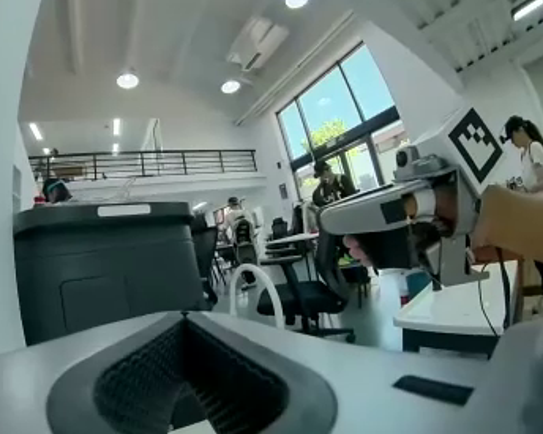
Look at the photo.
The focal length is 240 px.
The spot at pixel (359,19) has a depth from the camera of 409.6 cm.
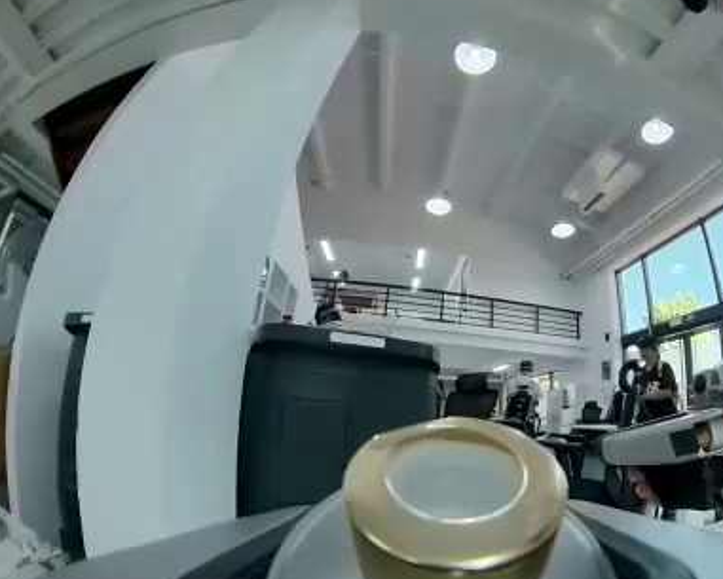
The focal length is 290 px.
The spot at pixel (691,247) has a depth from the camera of 306.5 cm.
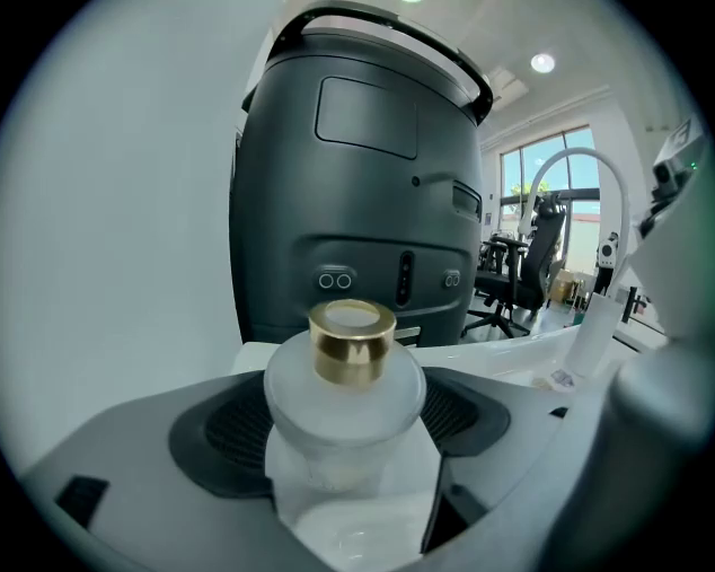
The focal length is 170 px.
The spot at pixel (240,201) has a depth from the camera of 18.2 cm.
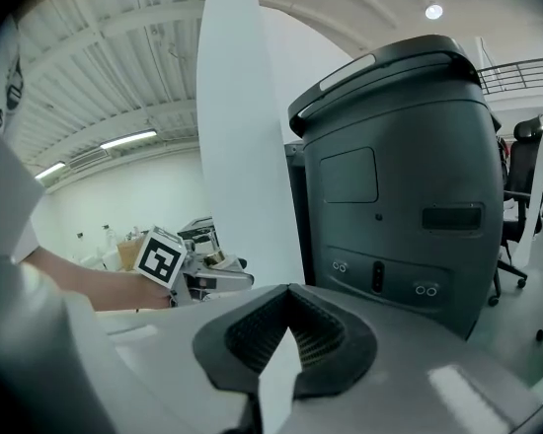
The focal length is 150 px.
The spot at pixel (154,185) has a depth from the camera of 290.3 cm.
